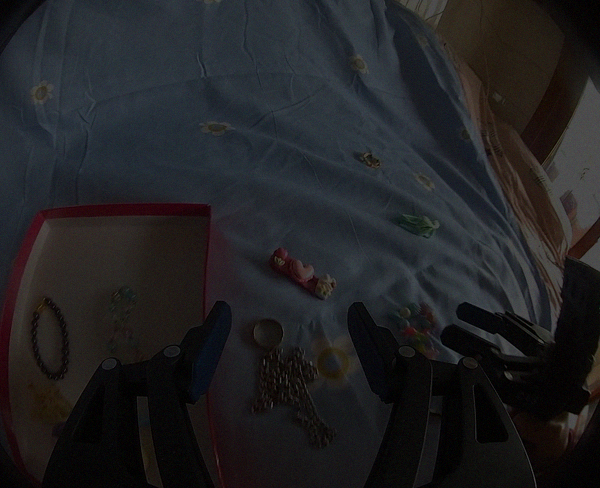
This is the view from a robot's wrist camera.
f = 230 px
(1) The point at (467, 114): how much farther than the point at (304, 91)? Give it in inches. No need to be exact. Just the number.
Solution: 3
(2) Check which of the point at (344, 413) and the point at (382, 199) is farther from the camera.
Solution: point at (382, 199)
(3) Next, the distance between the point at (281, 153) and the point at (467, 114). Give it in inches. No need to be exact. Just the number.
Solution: 23
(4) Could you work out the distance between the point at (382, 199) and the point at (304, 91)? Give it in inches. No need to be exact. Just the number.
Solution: 10
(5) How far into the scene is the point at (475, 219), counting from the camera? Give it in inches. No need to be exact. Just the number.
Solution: 12
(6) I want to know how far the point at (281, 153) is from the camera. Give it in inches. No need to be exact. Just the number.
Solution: 10
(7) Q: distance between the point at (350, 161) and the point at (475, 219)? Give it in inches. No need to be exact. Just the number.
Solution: 10
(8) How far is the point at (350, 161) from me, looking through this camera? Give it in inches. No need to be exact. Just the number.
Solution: 12
